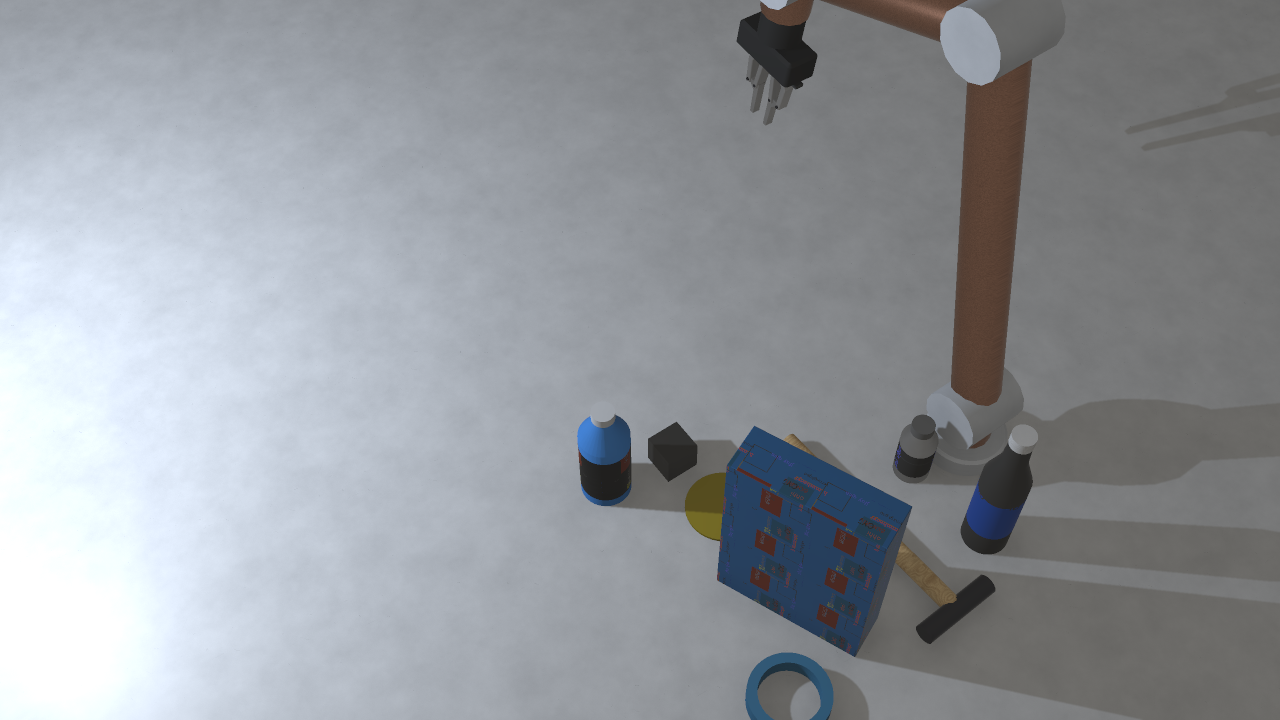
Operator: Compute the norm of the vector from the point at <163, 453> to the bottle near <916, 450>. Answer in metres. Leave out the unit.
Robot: 0.99
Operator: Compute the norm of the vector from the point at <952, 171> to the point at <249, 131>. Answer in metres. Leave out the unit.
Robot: 1.11
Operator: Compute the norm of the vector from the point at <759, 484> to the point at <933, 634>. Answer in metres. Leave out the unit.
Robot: 0.34
